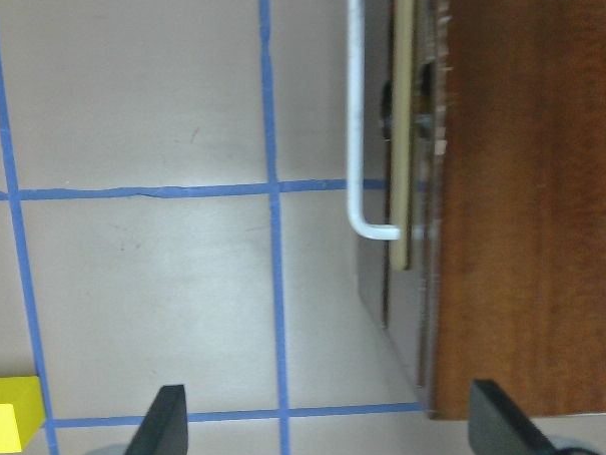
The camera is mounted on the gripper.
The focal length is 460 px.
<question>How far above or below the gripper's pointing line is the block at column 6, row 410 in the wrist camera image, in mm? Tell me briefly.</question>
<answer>A correction of 139 mm down.</answer>
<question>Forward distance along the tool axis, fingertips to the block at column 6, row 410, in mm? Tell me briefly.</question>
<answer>Roughly 245 mm.</answer>
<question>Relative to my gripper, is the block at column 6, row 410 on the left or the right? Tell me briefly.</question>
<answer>Going by the photo, left.</answer>
